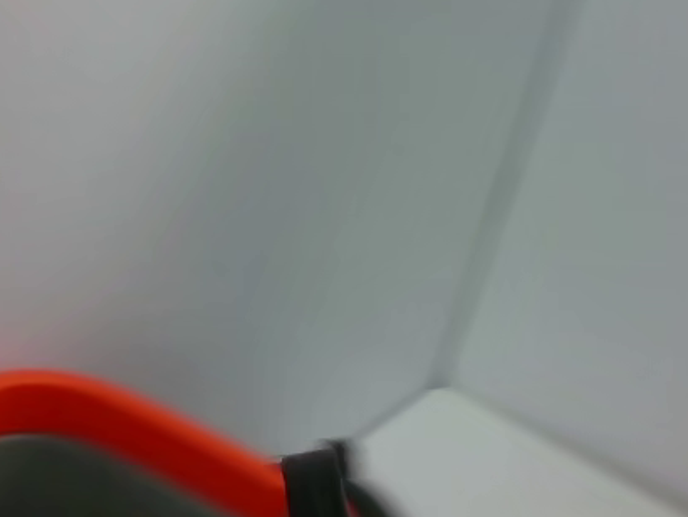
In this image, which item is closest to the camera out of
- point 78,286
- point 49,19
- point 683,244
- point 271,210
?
point 49,19

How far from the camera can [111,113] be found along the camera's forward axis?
387 mm

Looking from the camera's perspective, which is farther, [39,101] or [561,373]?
[561,373]

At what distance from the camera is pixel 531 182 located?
81.3cm

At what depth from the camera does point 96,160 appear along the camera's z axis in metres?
0.39

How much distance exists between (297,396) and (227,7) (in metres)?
0.30

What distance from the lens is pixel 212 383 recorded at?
545 mm

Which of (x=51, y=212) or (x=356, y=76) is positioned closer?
(x=51, y=212)

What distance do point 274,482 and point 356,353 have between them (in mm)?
336

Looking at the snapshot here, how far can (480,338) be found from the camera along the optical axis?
0.86 meters

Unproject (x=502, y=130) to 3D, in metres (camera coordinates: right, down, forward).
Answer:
(0.121, -0.098, 0.779)

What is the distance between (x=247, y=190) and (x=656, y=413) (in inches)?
18.16

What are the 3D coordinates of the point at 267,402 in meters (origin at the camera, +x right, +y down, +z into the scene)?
(-0.046, 0.086, 0.614)

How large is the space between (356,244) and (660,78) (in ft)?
0.93

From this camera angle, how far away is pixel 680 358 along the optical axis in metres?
0.80

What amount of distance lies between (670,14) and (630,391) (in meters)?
0.29

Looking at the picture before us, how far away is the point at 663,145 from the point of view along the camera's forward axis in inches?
30.07

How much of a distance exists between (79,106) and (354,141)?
228mm

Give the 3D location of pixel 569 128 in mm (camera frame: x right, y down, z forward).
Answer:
(174, -101, 790)

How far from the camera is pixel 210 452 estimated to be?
0.38 m

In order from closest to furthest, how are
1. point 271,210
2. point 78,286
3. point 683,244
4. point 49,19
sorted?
point 49,19, point 78,286, point 271,210, point 683,244

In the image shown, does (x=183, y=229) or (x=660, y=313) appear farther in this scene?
(x=660, y=313)

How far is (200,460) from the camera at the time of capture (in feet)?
1.25
